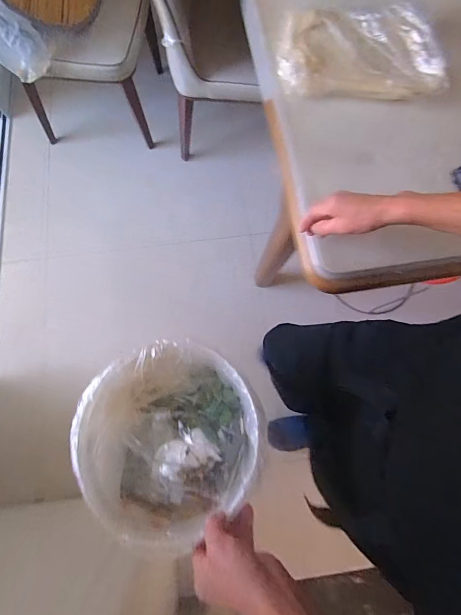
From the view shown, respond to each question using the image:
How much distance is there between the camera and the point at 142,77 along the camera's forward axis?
1.383m

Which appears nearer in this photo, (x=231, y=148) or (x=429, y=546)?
(x=429, y=546)

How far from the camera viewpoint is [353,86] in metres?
0.612

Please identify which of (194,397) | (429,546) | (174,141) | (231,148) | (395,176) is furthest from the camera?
(174,141)

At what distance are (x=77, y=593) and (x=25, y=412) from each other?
1.970 ft

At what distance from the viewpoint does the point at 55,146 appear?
1.424 metres

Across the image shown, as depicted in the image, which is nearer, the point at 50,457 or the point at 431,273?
the point at 431,273

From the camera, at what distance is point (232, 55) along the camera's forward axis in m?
1.355

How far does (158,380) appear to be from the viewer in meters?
0.599

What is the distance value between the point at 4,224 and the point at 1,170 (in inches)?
9.48

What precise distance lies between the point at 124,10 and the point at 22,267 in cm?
106.1

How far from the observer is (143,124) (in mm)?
1270

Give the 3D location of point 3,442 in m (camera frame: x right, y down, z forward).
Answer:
(-0.698, 0.391, 1.154)

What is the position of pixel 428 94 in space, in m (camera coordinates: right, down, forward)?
(0.378, -0.412, 0.636)

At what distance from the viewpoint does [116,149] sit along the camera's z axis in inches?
61.69

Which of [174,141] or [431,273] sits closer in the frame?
[431,273]

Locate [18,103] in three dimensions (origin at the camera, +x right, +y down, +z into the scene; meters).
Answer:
(-0.902, -0.870, 1.344)

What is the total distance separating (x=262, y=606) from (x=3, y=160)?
164.2 cm

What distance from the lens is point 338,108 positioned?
2.048 feet

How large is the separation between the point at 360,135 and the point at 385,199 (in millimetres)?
244

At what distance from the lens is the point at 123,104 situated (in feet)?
4.777

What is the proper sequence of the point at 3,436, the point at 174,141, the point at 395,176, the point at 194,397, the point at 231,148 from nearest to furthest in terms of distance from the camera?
the point at 194,397 < the point at 395,176 < the point at 3,436 < the point at 231,148 < the point at 174,141

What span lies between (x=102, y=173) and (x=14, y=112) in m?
0.428
